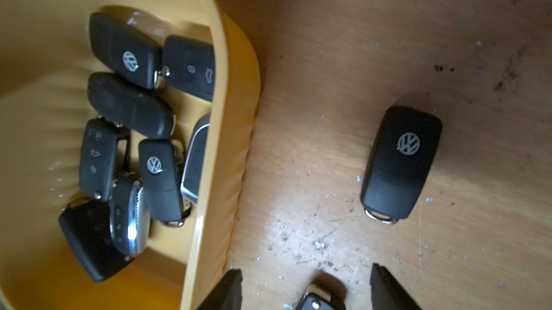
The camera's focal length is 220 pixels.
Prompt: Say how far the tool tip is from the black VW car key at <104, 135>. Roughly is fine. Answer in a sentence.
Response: That's about 0.19 m.

